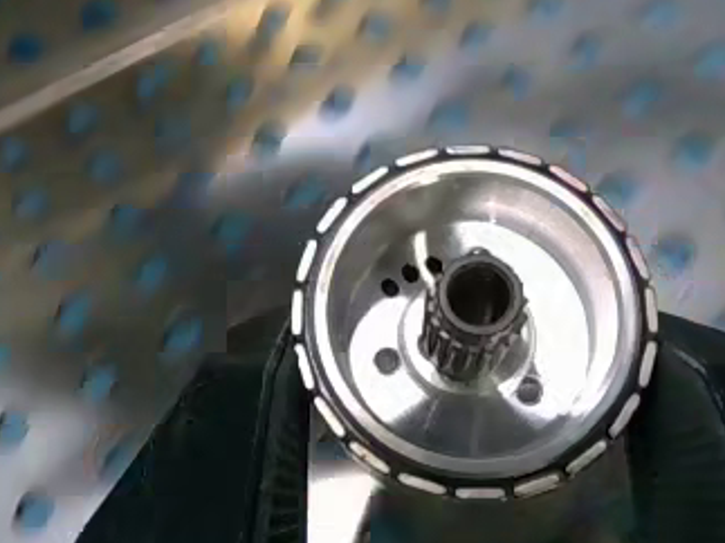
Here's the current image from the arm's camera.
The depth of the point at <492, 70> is 16.8 cm.
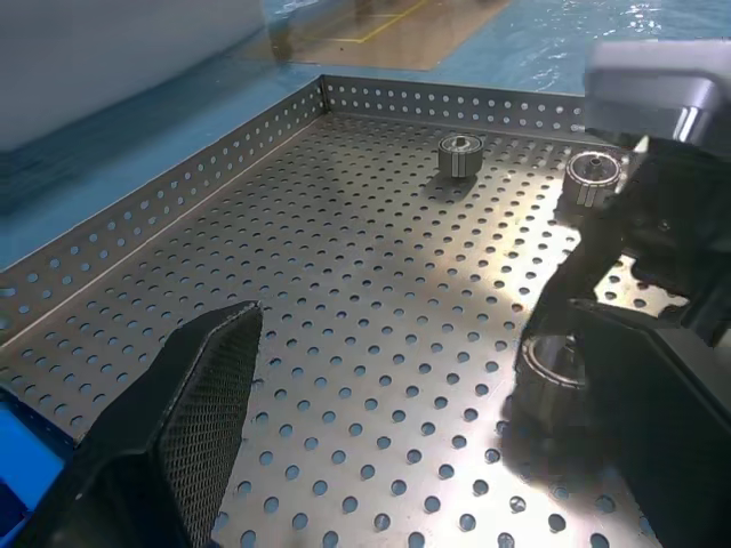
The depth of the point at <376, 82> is 44.5 cm.
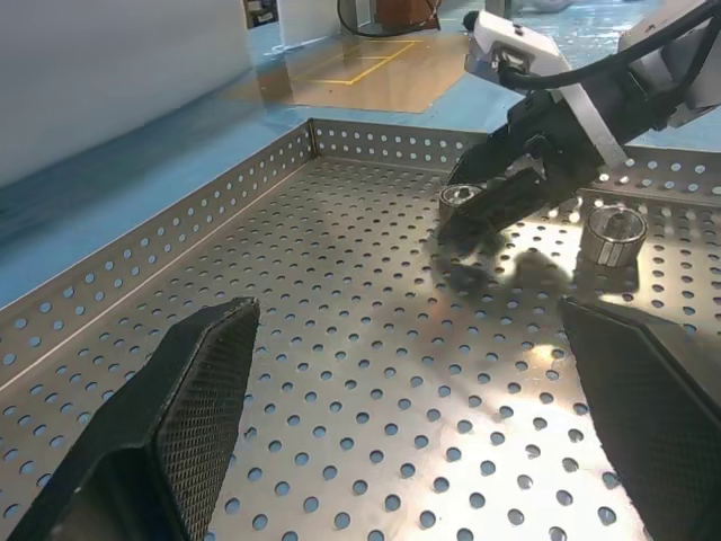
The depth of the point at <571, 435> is 18.9 cm.
